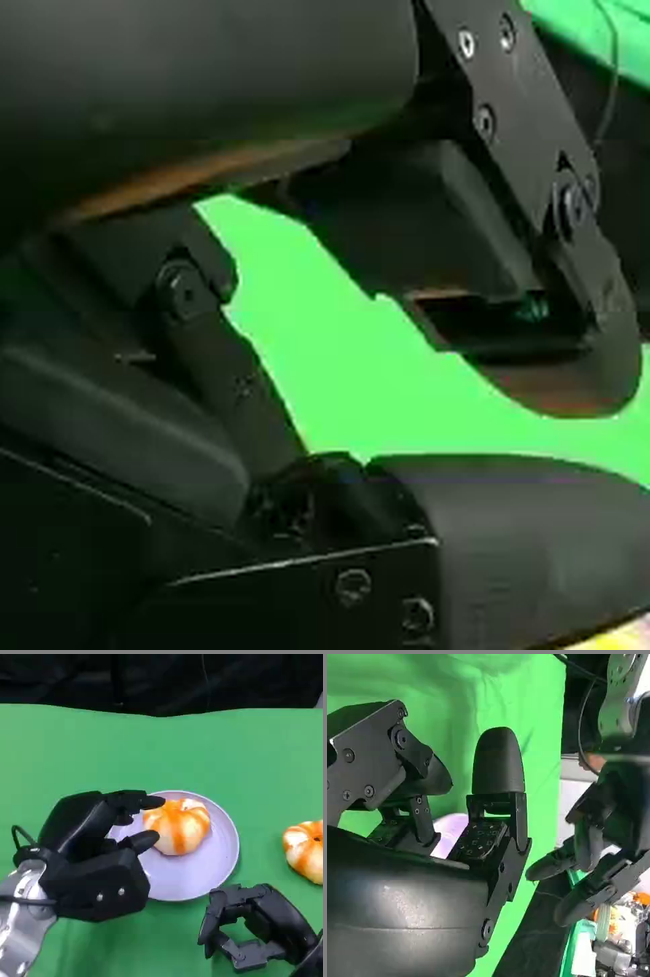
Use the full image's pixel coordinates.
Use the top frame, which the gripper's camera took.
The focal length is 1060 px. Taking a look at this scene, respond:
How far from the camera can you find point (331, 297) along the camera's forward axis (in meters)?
0.482

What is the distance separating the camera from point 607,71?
811 millimetres

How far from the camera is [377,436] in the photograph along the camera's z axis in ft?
1.290

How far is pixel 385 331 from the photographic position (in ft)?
1.538

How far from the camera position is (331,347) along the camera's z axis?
1.449 feet

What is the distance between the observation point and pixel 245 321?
43.9 centimetres

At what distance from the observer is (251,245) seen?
50.1 cm

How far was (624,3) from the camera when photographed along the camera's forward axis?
86.7 cm

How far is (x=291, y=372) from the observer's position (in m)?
0.415
